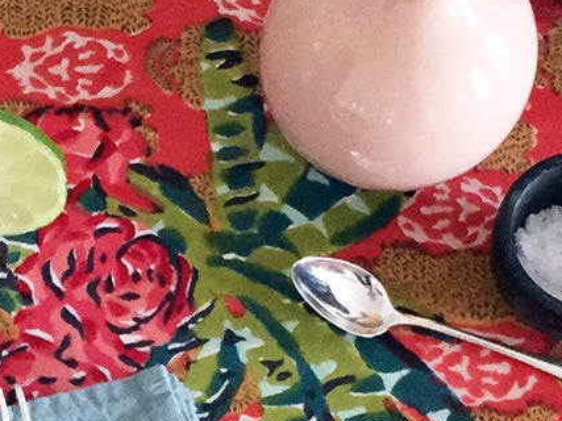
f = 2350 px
Prompt: I want to know how far the pink ceramic vase at pixel (396, 58) is from the silver spoon at pixel (381, 313).
Response: 0.097m

Prompt: What distance is the silver spoon at pixel (381, 313) from the camera at?
Response: 0.810m

Prompt: camera to the pink ceramic vase at pixel (396, 58) distance pls
Response: 0.756m

